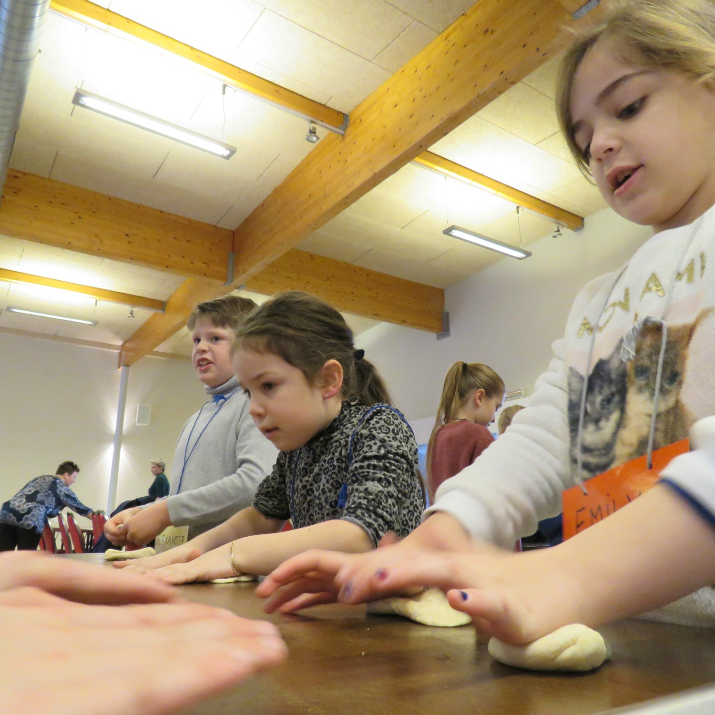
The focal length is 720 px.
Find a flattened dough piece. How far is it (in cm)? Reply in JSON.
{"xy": [556, 650], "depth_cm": 43.3}
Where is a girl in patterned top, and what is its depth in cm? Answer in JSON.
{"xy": [315, 446], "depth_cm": 117.7}
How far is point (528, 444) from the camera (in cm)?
72.7
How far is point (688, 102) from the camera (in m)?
0.705
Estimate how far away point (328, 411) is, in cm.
118.2
